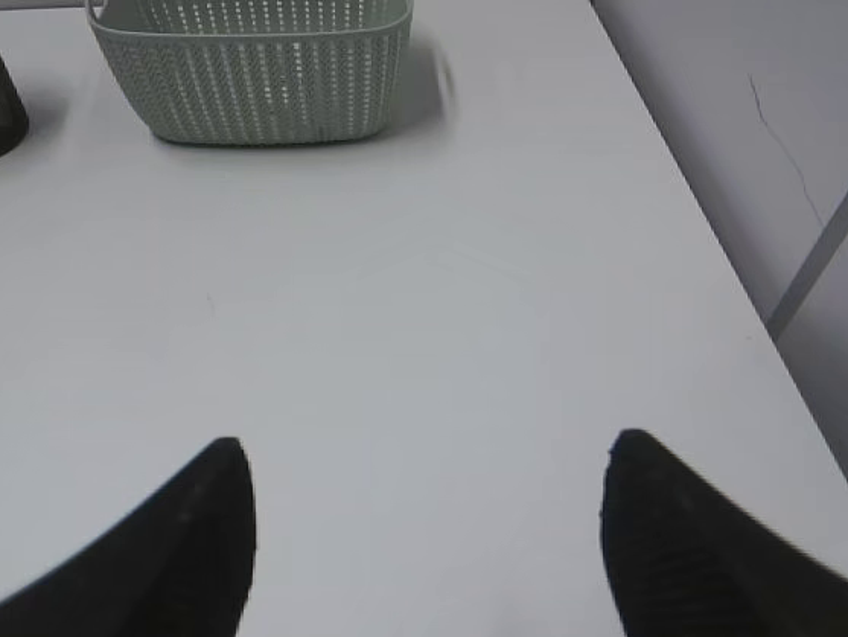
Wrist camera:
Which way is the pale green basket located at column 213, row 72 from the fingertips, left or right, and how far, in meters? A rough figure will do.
0.12 meters left
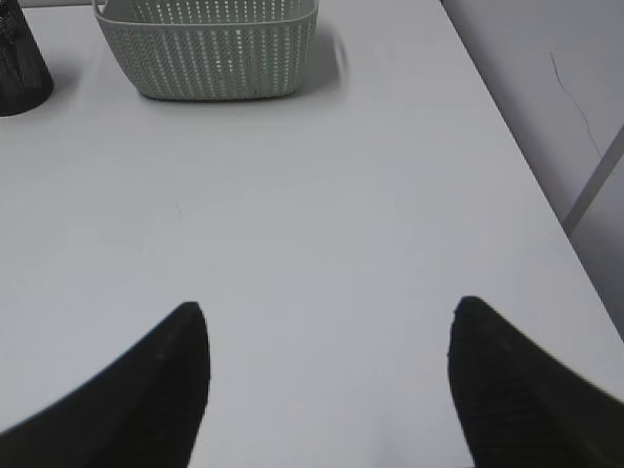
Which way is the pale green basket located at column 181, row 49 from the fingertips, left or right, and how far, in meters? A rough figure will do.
0.12 meters left
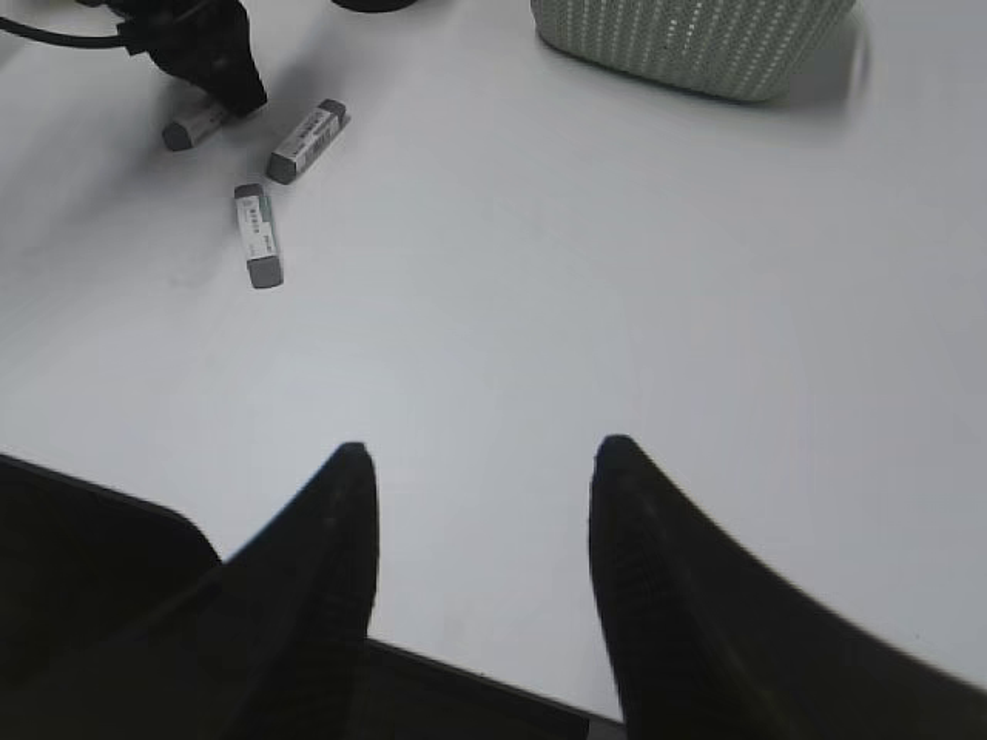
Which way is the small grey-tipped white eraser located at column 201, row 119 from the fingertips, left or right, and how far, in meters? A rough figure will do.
0.15 meters left
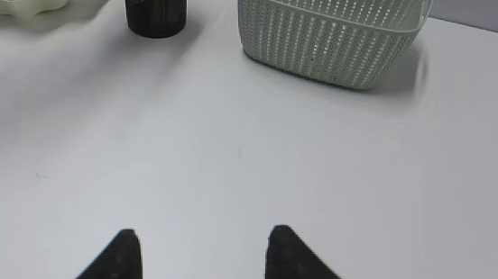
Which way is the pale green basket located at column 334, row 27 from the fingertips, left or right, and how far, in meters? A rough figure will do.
0.13 meters right
